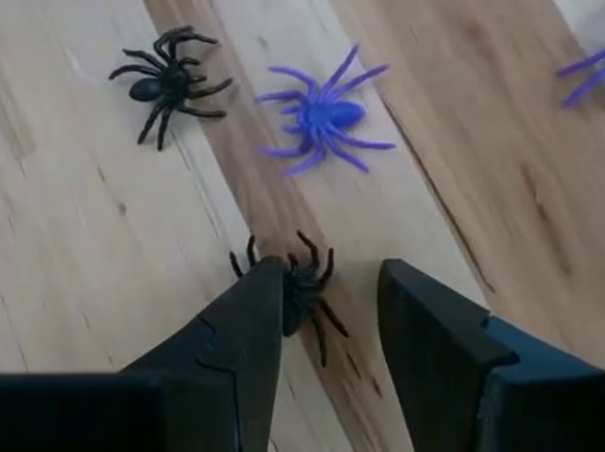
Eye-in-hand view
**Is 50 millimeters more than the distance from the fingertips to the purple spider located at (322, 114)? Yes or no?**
Yes.

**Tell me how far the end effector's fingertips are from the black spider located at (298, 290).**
The black spider located at (298, 290) lies roughly 15 millimeters from the fingertips.

